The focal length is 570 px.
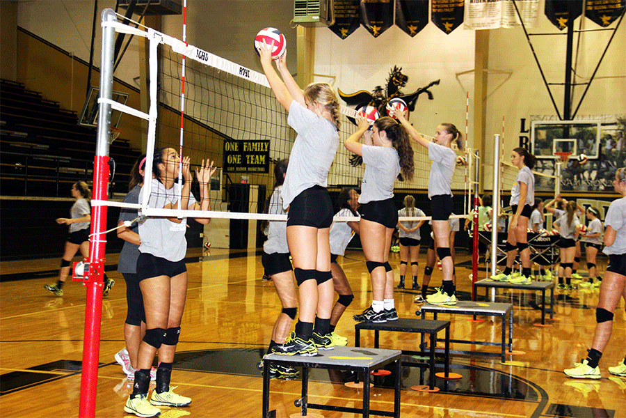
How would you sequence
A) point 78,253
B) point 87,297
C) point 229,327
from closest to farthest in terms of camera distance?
point 87,297
point 229,327
point 78,253

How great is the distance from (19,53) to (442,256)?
17.2 meters

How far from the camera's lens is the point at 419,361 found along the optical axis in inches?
218

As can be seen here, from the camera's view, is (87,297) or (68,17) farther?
(68,17)

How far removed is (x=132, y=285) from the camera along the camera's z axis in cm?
418

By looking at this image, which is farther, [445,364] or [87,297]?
[445,364]

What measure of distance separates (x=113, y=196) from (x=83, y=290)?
6139 mm

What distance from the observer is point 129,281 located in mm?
4219

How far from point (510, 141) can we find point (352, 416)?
15.5 metres

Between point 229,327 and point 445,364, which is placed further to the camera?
point 229,327

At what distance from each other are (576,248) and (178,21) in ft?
45.2

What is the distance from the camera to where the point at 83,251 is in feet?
28.0

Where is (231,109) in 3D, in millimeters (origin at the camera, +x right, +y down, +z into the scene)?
(-2481, -3034, 17500)

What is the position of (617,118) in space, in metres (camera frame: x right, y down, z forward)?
(8.98, -2.66, 16.88)

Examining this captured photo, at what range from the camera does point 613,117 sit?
1689 centimetres

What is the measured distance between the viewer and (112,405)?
4016 millimetres

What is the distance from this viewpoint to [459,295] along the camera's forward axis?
31.4 ft

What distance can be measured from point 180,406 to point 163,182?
1.56 m

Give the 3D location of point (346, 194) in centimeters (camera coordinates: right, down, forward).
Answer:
(35, -15, 612)

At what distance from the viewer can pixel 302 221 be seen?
10.7 ft

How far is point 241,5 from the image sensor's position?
1803 cm

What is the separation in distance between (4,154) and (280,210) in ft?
35.0

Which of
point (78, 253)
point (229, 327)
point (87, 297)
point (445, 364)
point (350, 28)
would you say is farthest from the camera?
point (350, 28)
